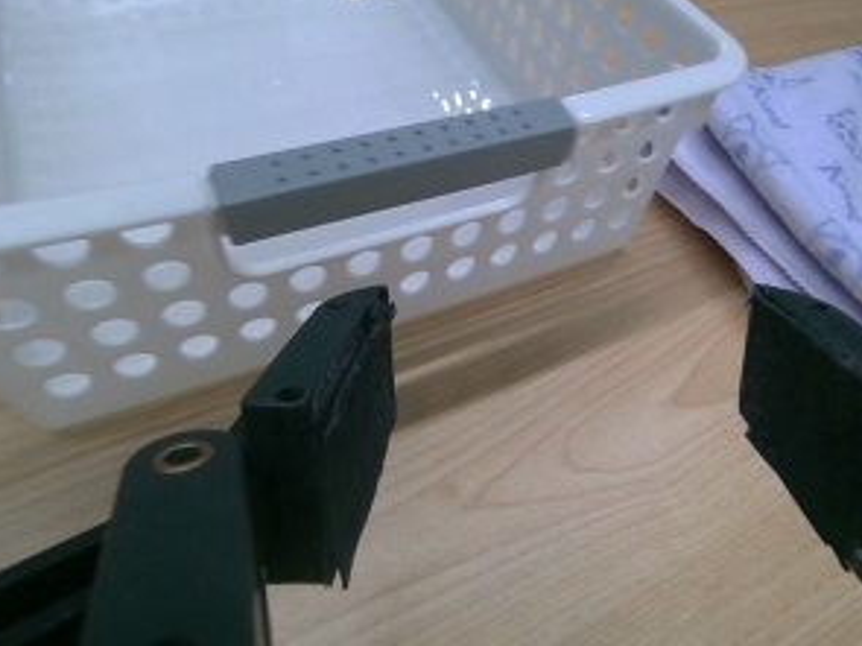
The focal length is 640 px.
the grey handle strip @ column 308, row 185 width (real) = 1.5 centimeters
object length the grey handle strip @ column 308, row 185 = 7.8 centimeters
the basket @ column 121, row 238–the grey handle strip @ column 308, row 185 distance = 3.9 centimeters
